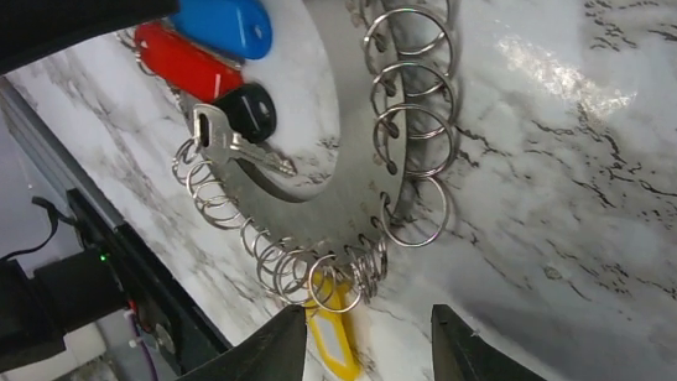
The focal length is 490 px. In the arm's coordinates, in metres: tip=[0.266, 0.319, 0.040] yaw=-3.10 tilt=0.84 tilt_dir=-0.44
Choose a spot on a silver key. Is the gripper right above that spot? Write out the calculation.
Silver key: pixel (219, 142)
Spot straight below the gripper: (421, 280)
Error right in the picture: about -0.099 m
Error up in the picture: about 0.031 m
Picture right, in the arm's axes = (cos(yaw), sin(yaw)) = (cos(-3.10), sin(-3.10)) = (-0.999, -0.042)
Picture up, in the arm's axes = (-sin(yaw), cos(yaw)) = (0.042, -0.999)
Move = error right * picture right + error up * picture up = -0.099 * (-0.999, -0.042) + 0.031 * (0.042, -0.999) = (0.100, -0.027) m
Target = tip + move = (0.266, 0.319) + (0.100, -0.027) = (0.366, 0.292) m
Distance to move = sqrt(0.100^2 + (-0.027)^2) = 0.104 m
Lined up (within 0.02 m)? 0.104 >= 0.02, so no
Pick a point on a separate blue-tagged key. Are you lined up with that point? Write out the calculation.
Separate blue-tagged key: pixel (219, 15)
Spot straight below the gripper: (421, 280)
Error right in the picture: about -0.082 m
Error up in the picture: about 0.079 m
Picture right, in the arm's axes = (cos(yaw), sin(yaw)) = (cos(-3.10), sin(-3.10)) = (-0.999, -0.042)
Picture up, in the arm's axes = (-sin(yaw), cos(yaw)) = (0.042, -0.999)
Move = error right * picture right + error up * picture up = -0.082 * (-0.999, -0.042) + 0.079 * (0.042, -0.999) = (0.085, -0.075) m
Target = tip + move = (0.266, 0.319) + (0.085, -0.075) = (0.351, 0.244) m
Distance to move = sqrt(0.085^2 + (-0.075)^2) = 0.113 m
Lined up (within 0.02 m)? 0.113 >= 0.02, so no
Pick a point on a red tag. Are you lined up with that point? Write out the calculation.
Red tag: pixel (187, 67)
Spot straight below the gripper: (421, 280)
Error right in the picture: about -0.106 m
Error up in the picture: about 0.060 m
Picture right, in the arm's axes = (cos(yaw), sin(yaw)) = (cos(-3.10), sin(-3.10)) = (-0.999, -0.042)
Picture up, in the arm's axes = (-sin(yaw), cos(yaw)) = (0.042, -0.999)
Move = error right * picture right + error up * picture up = -0.106 * (-0.999, -0.042) + 0.060 * (0.042, -0.999) = (0.108, -0.055) m
Target = tip + move = (0.266, 0.319) + (0.108, -0.055) = (0.374, 0.264) m
Distance to move = sqrt(0.108^2 + (-0.055)^2) = 0.121 m
Lined up (within 0.02 m)? 0.121 >= 0.02, so no
